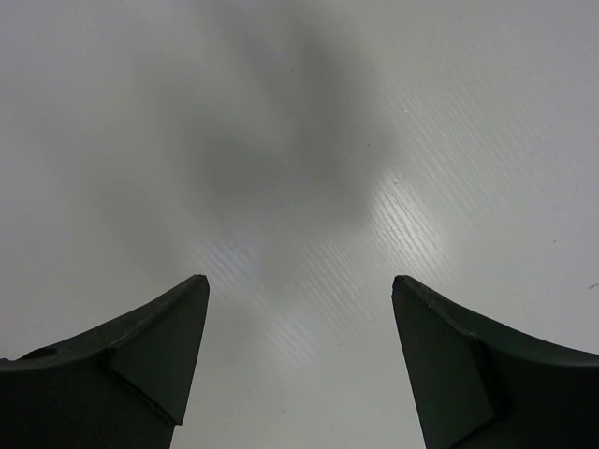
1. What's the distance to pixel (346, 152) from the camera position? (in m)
0.233
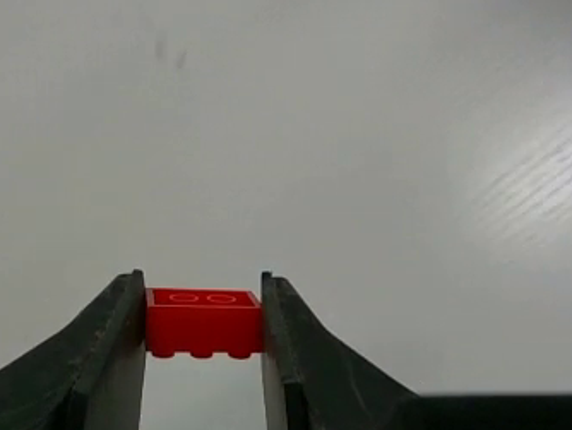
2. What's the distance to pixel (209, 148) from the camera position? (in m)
0.394
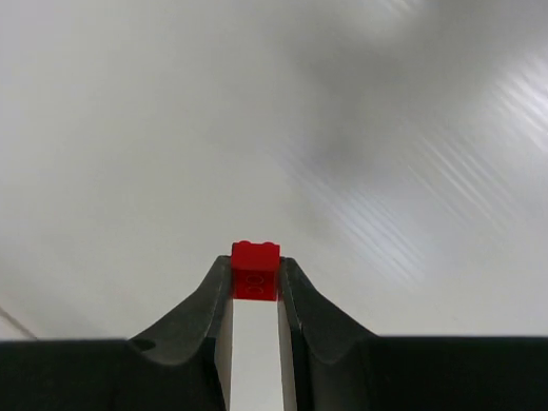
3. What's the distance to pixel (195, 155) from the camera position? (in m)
0.232
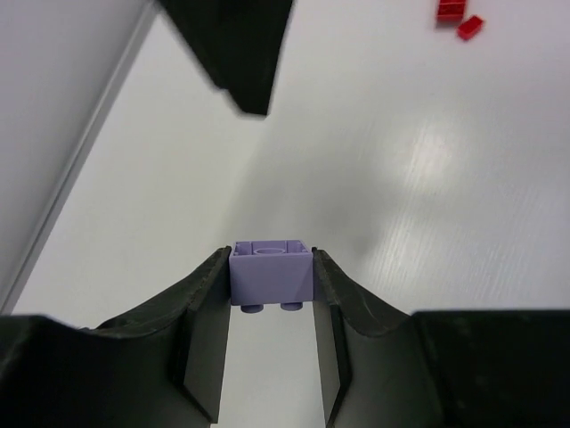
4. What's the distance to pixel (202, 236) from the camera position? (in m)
0.439
